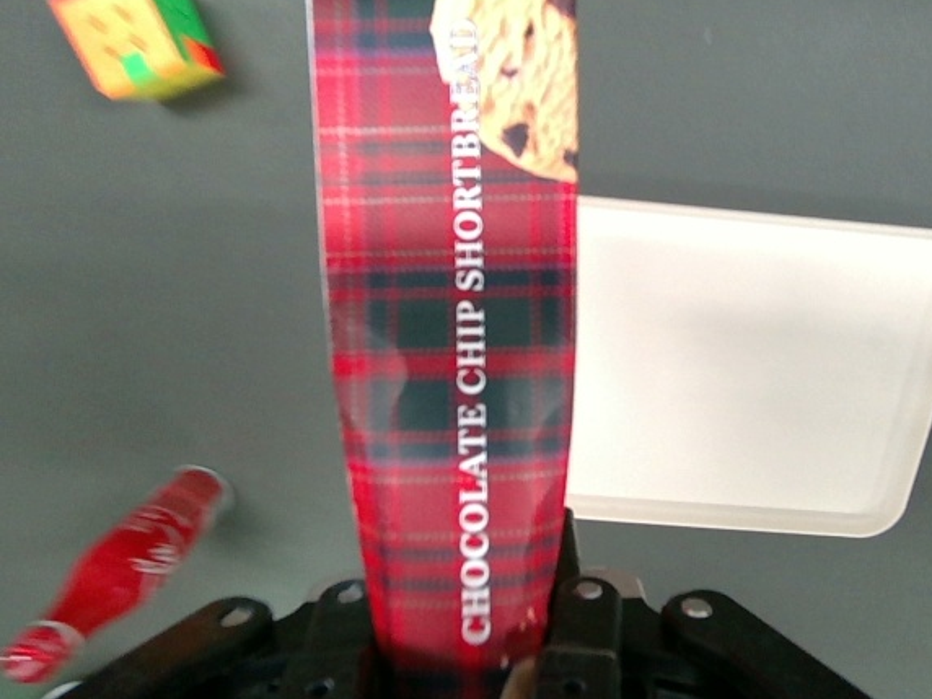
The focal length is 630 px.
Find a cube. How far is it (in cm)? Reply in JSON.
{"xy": [136, 31], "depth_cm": 38.6}
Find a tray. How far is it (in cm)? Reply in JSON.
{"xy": [766, 354], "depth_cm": 51.2}
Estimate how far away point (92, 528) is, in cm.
55.4
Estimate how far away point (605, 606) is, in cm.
11.0
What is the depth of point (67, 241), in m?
0.479
